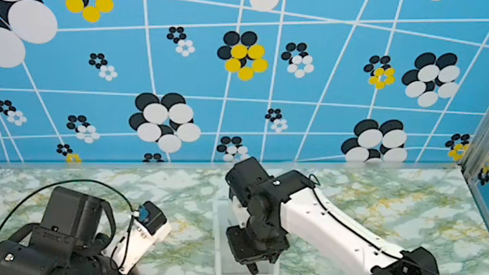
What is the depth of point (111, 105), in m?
1.146
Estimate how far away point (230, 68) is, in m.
1.073
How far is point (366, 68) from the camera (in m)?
1.070
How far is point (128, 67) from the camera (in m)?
1.077
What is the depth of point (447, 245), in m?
1.080
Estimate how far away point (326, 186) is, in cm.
118.6
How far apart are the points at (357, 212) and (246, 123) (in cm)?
31.6
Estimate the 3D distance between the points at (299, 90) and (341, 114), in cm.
12.8
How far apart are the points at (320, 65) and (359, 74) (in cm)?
8.8
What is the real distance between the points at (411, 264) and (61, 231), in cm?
40.1
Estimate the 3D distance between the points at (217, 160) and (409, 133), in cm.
45.3
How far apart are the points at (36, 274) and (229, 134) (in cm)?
78.6
